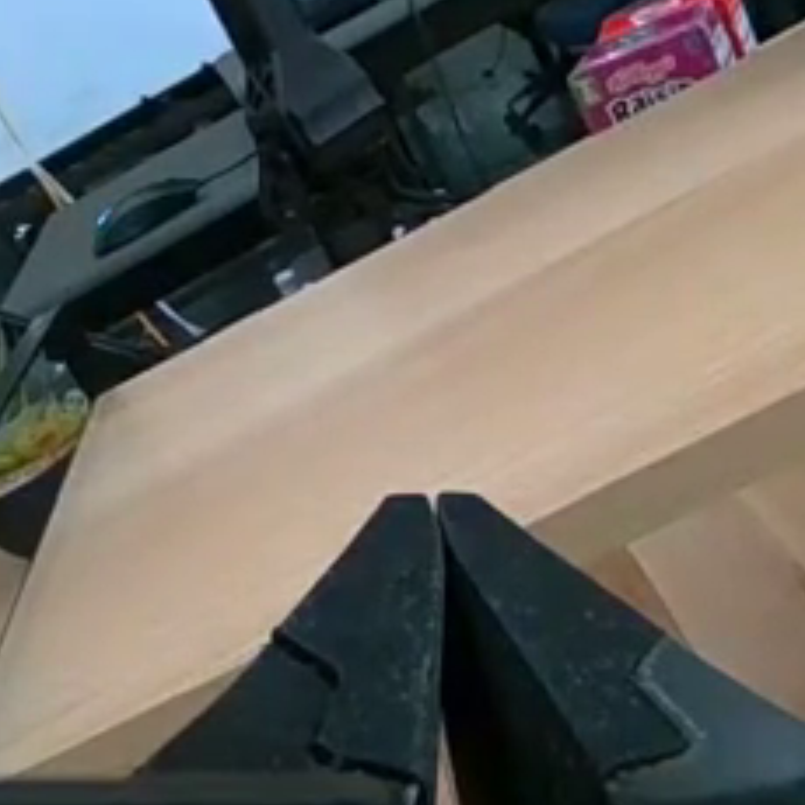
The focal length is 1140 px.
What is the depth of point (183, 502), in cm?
25.6
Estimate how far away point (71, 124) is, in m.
3.415
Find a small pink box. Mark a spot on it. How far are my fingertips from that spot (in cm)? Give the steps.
Where the fingertips would meet: pixel (446, 537), depth ≈ 10.9 cm
Small pink box: pixel (663, 47), depth ≈ 56.8 cm
Forward = object depth − fingertip depth = 56.8 − 10.9 = 45.9 cm
Right of the fingertips ≈ 15.3 cm
Down from the fingertips ≈ -16.6 cm
Distance = √(forward² + right² + down²) = √(45.9² + 15.3² + (-16.6)²) = 51.2 cm
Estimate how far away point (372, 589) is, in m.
0.083
